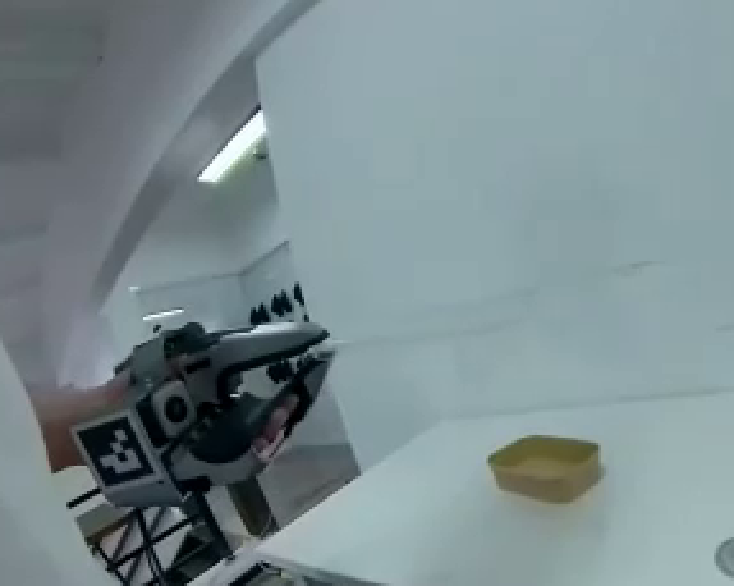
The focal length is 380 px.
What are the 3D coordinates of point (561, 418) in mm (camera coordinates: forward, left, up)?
(687, -388, -243)

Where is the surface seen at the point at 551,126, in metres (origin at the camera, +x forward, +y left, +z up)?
(0.762, -0.352, 0.367)

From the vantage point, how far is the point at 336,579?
425mm

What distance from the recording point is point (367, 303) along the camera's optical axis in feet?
3.705

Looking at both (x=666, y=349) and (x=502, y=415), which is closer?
(x=666, y=349)

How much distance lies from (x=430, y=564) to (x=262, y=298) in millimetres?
4175

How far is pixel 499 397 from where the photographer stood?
861 mm

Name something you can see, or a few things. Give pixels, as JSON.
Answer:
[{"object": "tan tray", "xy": [546, 464]}]

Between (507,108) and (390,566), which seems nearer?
(390,566)

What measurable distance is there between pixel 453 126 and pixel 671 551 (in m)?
0.938

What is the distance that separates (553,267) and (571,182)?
0.179m

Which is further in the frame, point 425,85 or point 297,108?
point 297,108

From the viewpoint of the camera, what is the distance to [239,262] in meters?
4.576

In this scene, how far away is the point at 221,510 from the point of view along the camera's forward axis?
253.5 cm

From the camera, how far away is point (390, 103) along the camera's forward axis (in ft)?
3.421

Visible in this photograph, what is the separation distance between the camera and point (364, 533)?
19.79 inches

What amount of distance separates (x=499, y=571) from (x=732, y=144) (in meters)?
0.814

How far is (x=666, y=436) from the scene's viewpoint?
449 mm
